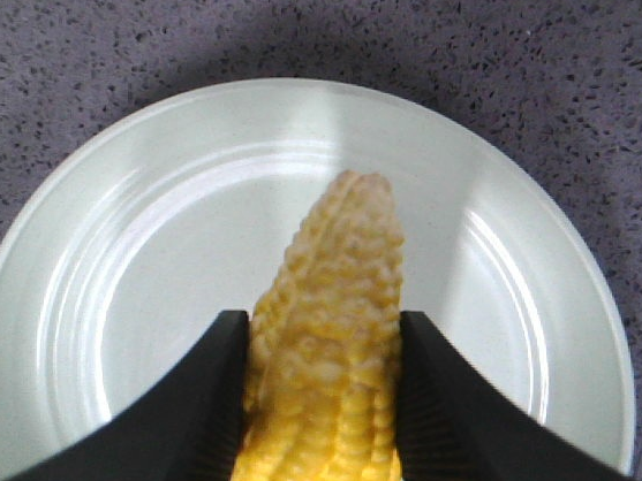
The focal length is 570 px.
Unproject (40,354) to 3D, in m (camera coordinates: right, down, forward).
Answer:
(-0.091, 0.037, 0.190)

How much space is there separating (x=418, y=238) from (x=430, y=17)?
6.9 cm

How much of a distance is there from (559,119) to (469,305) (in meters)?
0.064

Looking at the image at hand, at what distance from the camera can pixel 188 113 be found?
16.1cm

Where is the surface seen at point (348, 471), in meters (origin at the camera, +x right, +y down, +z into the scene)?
(0.005, 0.042, 0.106)

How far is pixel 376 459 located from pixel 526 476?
4.7 cm

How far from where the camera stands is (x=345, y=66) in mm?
178

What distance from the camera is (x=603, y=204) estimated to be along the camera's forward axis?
178 mm

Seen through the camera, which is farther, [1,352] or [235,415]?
[1,352]

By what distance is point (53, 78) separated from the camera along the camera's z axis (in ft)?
0.617

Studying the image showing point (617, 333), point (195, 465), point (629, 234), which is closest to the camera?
point (195, 465)

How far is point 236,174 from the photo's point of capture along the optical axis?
0.580 feet

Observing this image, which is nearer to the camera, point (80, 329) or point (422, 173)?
point (422, 173)

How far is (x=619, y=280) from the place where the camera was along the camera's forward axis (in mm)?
182

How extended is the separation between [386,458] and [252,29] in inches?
5.23

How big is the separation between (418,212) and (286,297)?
0.077 m

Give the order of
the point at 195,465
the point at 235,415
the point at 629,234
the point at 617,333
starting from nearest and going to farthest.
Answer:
the point at 195,465, the point at 235,415, the point at 617,333, the point at 629,234

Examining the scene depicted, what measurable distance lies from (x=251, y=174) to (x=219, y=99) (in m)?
0.027

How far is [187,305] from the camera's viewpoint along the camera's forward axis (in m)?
0.190

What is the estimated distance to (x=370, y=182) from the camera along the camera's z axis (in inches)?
4.49

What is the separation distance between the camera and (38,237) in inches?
6.93

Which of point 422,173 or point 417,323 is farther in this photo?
point 422,173

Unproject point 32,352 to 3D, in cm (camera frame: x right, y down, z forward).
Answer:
(-9.3, 3.6, 18.9)
